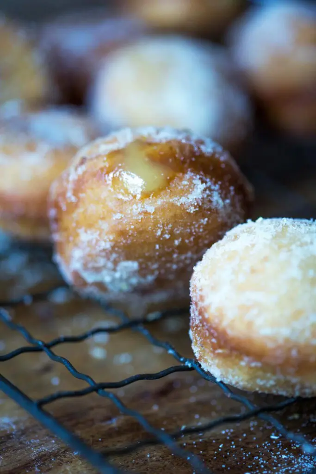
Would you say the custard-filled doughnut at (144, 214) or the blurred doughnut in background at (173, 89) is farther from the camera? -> The blurred doughnut in background.
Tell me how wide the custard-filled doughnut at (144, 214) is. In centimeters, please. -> About 6.5 cm.
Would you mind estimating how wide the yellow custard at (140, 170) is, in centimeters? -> About 2.0 cm.
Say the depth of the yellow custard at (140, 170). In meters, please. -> About 0.227 m.
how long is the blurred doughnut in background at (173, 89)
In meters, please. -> About 0.071 m.
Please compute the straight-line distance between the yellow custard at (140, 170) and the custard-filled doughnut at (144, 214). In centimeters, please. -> About 1.4 cm.
